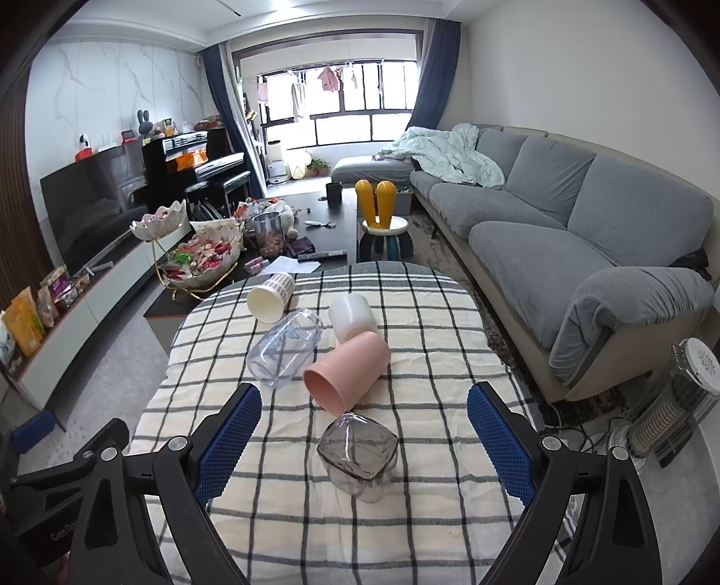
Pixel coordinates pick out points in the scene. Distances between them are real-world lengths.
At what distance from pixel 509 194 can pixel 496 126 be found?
123.6cm

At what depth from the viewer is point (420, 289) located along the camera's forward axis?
543 mm

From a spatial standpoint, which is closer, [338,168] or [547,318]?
[547,318]

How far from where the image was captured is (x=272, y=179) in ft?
13.684

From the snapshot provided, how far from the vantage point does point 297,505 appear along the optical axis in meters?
0.240

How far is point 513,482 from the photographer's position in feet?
0.212

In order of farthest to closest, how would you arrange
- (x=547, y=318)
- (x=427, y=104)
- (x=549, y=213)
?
(x=427, y=104) → (x=549, y=213) → (x=547, y=318)

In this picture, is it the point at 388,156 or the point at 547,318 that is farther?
the point at 388,156

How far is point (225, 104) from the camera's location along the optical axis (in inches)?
91.95

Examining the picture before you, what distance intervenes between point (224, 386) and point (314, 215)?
1047 mm

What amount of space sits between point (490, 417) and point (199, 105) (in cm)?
399.1

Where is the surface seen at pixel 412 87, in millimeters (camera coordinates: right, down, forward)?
(801, -3721, 3506)

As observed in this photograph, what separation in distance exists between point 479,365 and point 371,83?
4898 mm

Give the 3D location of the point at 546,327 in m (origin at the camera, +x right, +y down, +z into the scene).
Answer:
(0.487, 0.047, 0.626)

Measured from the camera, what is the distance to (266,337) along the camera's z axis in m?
0.364

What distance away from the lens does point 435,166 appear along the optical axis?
1.901 meters

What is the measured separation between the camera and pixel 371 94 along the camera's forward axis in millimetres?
3598

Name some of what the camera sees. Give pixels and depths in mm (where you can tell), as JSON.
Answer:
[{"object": "long grey sofa", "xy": [563, 234], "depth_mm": 994}, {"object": "smoky clear faceted cup", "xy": [358, 455]}]
